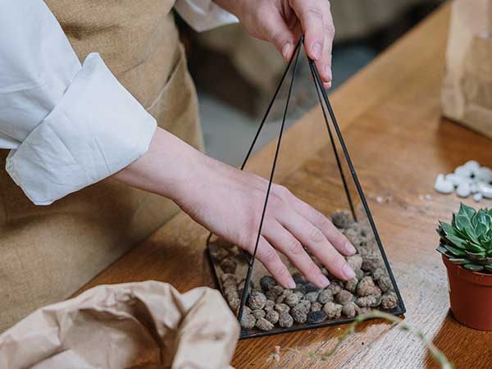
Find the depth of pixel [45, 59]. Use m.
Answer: About 0.944 m
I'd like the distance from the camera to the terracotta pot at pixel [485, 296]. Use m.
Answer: About 0.993 m
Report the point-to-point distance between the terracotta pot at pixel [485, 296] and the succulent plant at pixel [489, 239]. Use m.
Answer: About 0.056 m
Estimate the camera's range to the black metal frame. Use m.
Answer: About 1.048 m
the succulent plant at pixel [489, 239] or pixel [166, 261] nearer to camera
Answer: The succulent plant at pixel [489, 239]
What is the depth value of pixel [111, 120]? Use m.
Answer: About 0.971 m
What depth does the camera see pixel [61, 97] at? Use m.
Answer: About 0.955 m
